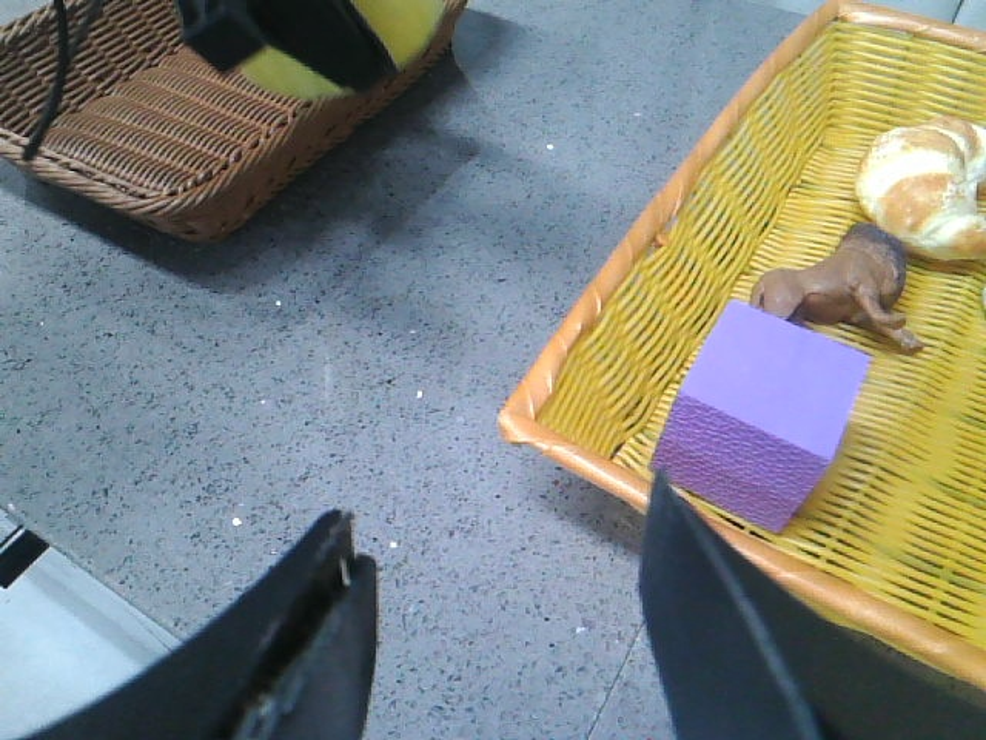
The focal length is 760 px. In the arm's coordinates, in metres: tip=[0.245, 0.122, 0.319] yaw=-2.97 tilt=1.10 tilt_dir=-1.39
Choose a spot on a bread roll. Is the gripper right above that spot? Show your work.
Bread roll: at (925, 185)
Where the gripper would land: below the picture
Gap right in the picture ≈ 0.222 m
Gap up in the picture ≈ 0.281 m
Picture right, in the arm's axes = (cos(yaw), sin(yaw)) = (cos(-2.97), sin(-2.97)) = (-0.985, -0.171)
Picture up, in the arm's axes = (-sin(yaw), cos(yaw)) = (0.171, -0.985)
Move = gap right * picture right + gap up * picture up = 0.222 * (-0.985, -0.171) + 0.281 * (0.171, -0.985) = (-0.171, -0.315) m
Target = tip + move = (0.245, 0.122) + (-0.171, -0.315) = (0.074, -0.193) m
Length of the move = sqrt((-0.171)^2 + (-0.315)^2) = 0.358 m
Lined up (within 0.02 m)? 0.358 >= 0.02, so no
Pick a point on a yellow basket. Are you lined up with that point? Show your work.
Yellow basket: at (617, 355)
Where the gripper would land: below the picture
Gap right in the picture ≈ 0.050 m
Gap up in the picture ≈ 0.176 m
Picture right, in the arm's axes = (cos(yaw), sin(yaw)) = (cos(-2.97), sin(-2.97)) = (-0.985, -0.171)
Picture up, in the arm's axes = (-sin(yaw), cos(yaw)) = (0.171, -0.985)
Move = gap right * picture right + gap up * picture up = 0.050 * (-0.985, -0.171) + 0.176 * (0.171, -0.985) = (-0.019, -0.182) m
Target = tip + move = (0.245, 0.122) + (-0.019, -0.182) = (0.226, -0.060) m
Length of the move = sqrt((-0.019)^2 + (-0.182)^2) = 0.183 m
Lined up (within 0.02 m)? 0.183 >= 0.02, so no
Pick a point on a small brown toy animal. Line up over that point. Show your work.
Small brown toy animal: at (840, 284)
Where the gripper would land: below the picture
Gap right in the picture ≈ 0.167 m
Gap up in the picture ≈ 0.228 m
Picture right, in the arm's axes = (cos(yaw), sin(yaw)) = (cos(-2.97), sin(-2.97)) = (-0.985, -0.171)
Picture up, in the arm's axes = (-sin(yaw), cos(yaw)) = (0.171, -0.985)
Move = gap right * picture right + gap up * picture up = 0.167 * (-0.985, -0.171) + 0.228 * (0.171, -0.985) = (-0.126, -0.253) m
Target = tip + move = (0.245, 0.122) + (-0.126, -0.253) = (0.119, -0.131) m
Length of the move = sqrt((-0.126)^2 + (-0.253)^2) = 0.283 m
Already lined up (within 0.02 m)? 0.283 >= 0.02, so no
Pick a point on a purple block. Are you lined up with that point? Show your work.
Purple block: at (763, 407)
Where the gripper would land: below the picture
Gap right in the picture ≈ 0.097 m
Gap up in the picture ≈ 0.125 m
Picture right, in the arm's axes = (cos(yaw), sin(yaw)) = (cos(-2.97), sin(-2.97)) = (-0.985, -0.171)
Picture up, in the arm's axes = (-sin(yaw), cos(yaw)) = (0.171, -0.985)
Move = gap right * picture right + gap up * picture up = 0.097 * (-0.985, -0.171) + 0.125 * (0.171, -0.985) = (-0.074, -0.140) m
Target = tip + move = (0.245, 0.122) + (-0.074, -0.140) = (0.171, -0.018) m
Length of the move = sqrt((-0.074)^2 + (-0.140)^2) = 0.158 m
Lined up (within 0.02 m)? 0.158 >= 0.02, so no
